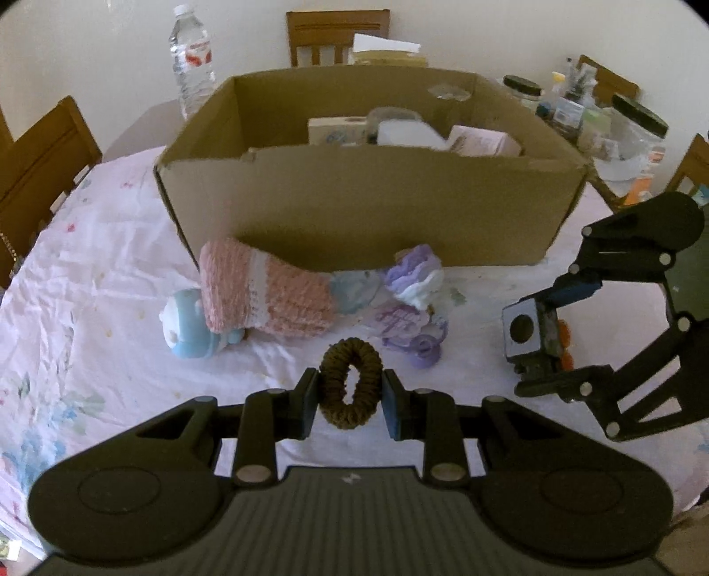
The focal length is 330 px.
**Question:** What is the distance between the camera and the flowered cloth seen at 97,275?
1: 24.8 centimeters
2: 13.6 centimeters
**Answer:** 1: 24.8 centimeters

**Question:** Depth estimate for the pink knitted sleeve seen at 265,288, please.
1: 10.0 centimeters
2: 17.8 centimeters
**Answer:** 2: 17.8 centimeters

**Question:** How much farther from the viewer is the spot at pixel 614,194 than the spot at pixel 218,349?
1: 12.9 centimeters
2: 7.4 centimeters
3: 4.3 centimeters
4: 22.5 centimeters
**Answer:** 1: 12.9 centimeters

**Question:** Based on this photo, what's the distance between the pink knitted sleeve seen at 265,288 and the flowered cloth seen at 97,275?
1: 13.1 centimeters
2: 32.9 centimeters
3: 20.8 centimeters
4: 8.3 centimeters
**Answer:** 3: 20.8 centimeters

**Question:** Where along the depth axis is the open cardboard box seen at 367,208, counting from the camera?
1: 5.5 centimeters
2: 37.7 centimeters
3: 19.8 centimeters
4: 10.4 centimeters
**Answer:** 3: 19.8 centimeters

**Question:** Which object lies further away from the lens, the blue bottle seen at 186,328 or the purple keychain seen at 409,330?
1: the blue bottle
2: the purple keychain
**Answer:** 2: the purple keychain

